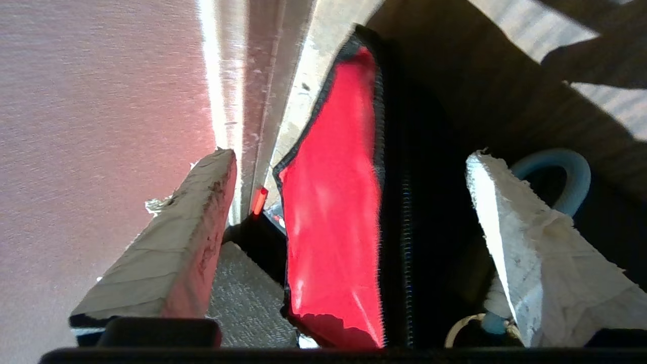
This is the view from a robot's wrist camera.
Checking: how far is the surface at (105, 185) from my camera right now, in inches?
8.5 inches
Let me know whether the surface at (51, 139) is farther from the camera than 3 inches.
Yes
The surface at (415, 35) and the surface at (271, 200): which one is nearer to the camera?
The surface at (415, 35)
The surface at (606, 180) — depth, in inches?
6.4 inches
